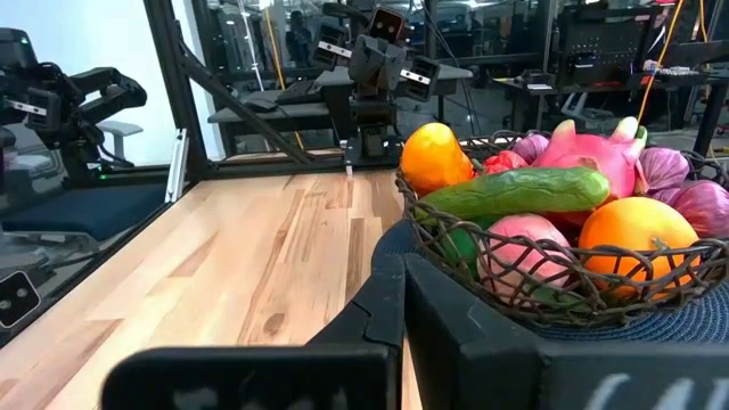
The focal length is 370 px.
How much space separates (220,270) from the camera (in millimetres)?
440

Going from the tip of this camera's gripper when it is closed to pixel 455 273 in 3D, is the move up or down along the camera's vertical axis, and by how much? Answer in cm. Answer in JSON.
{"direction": "down", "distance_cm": 4.4}

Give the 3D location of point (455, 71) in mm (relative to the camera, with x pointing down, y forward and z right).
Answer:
(-407, 1124, 254)

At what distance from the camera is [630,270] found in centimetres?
25.3

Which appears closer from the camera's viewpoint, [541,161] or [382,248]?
[541,161]

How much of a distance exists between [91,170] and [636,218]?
92.1 cm

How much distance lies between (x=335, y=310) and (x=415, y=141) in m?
0.18

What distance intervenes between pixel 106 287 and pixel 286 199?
286mm

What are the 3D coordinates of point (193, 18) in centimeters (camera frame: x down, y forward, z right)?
(-166.6, 327.8, -160.1)

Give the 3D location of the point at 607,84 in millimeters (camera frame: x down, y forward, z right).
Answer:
(-711, 2170, 1398)

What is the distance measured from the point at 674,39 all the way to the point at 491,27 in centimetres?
157.4

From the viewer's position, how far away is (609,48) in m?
2.08

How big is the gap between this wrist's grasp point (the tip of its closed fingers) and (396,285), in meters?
0.03

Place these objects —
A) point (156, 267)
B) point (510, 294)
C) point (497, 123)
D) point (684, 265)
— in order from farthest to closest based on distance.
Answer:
point (497, 123) → point (156, 267) → point (510, 294) → point (684, 265)

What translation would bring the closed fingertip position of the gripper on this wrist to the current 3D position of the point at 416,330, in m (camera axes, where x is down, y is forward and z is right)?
(0.011, -0.023, 0.000)

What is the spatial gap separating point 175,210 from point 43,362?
1.094ft

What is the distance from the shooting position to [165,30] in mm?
637

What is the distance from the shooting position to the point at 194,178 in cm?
74.8

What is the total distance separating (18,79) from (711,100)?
359.6 centimetres

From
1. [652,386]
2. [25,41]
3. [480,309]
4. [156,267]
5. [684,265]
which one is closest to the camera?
[652,386]

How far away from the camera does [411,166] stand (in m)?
0.36

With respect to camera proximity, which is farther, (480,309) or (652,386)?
(480,309)

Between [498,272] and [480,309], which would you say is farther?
[498,272]

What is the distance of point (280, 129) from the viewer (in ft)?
3.57

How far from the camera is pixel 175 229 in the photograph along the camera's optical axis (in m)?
0.55

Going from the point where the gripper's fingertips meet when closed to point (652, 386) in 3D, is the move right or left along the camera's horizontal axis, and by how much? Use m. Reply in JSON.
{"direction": "right", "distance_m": 0.017}

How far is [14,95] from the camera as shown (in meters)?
0.60
